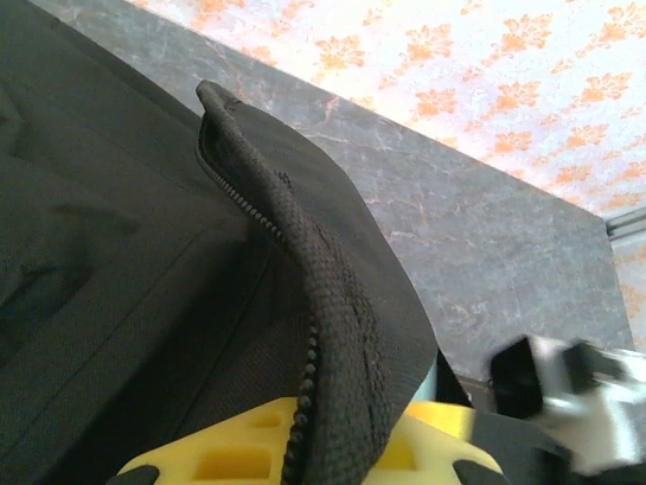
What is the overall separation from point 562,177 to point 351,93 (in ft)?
1.254

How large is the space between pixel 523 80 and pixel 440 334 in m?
0.302

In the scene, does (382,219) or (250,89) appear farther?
(382,219)

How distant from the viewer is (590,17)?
45.8 centimetres

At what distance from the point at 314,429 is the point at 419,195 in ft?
1.664

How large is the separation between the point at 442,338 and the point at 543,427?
27.6 centimetres

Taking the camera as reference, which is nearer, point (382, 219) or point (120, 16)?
point (120, 16)

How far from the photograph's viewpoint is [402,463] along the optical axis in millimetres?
71

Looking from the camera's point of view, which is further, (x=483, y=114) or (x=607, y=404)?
(x=483, y=114)

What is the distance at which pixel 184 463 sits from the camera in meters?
0.064

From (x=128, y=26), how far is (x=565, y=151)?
0.577 m

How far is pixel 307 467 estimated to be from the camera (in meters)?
0.062

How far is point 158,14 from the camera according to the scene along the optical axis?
430mm

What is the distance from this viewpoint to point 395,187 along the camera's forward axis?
533 millimetres

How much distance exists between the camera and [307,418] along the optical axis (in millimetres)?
66

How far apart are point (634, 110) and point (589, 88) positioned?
0.085m

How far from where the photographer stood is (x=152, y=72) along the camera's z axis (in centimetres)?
40.2

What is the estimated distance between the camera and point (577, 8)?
449 mm

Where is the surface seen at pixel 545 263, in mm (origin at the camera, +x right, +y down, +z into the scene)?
(307, 29, 657)

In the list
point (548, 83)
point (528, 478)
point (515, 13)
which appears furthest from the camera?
point (548, 83)

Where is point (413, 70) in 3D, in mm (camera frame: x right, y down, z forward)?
(100, -192, 522)

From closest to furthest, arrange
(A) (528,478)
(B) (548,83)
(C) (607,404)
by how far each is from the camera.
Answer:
1. (A) (528,478)
2. (C) (607,404)
3. (B) (548,83)

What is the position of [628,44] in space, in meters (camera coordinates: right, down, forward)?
(0.314, -0.204, 0.489)
